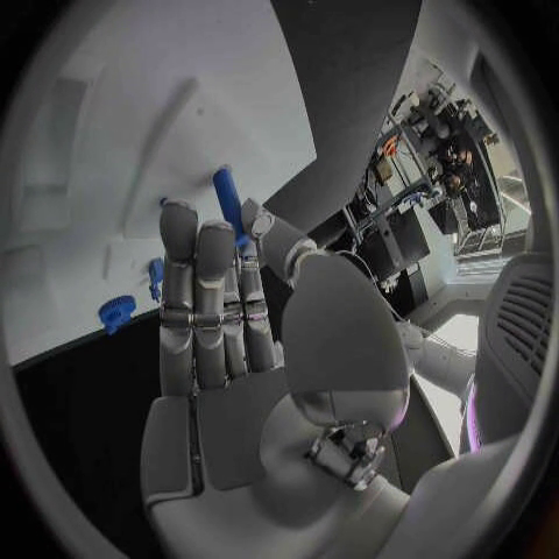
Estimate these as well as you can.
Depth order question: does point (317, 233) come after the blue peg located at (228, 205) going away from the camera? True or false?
True.
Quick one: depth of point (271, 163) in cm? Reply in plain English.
Close to 14.4 cm.
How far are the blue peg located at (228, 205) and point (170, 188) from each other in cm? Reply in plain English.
4.7 cm
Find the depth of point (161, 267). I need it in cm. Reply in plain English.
Roughly 14.9 cm from the viewpoint.
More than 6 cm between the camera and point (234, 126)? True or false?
True.
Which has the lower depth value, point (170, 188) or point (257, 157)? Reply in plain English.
Point (170, 188) is closer.
